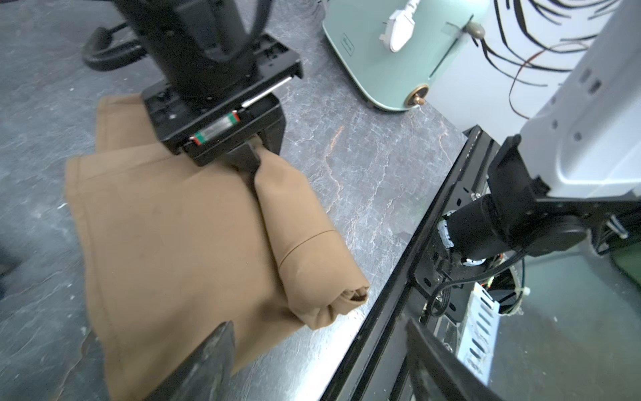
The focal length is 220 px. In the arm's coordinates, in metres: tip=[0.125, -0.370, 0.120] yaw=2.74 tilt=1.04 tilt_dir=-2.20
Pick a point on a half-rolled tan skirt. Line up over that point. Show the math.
Half-rolled tan skirt: at (174, 226)
Where the gripper would land: (274, 334)
Error right in the picture ≈ -0.087 m
Error up in the picture ≈ 0.070 m
Picture right, in the arm's axes = (cos(yaw), sin(yaw)) = (cos(2.74), sin(2.74)) = (-0.920, 0.391)
Picture up, in the arm's axes = (-sin(yaw), cos(yaw)) = (-0.391, -0.920)
Move = error right × picture right + error up × picture up = -0.087 × (-0.920, 0.391) + 0.070 × (-0.391, -0.920) = (0.053, -0.098) m
Goal = tip + move = (0.125, -0.370) + (0.053, -0.098) = (0.178, -0.468) m
Distance to move = √(0.053² + (-0.098)²) = 0.111 m
Lined up already (within 0.02 m)? 0.111 ≥ 0.02, so no
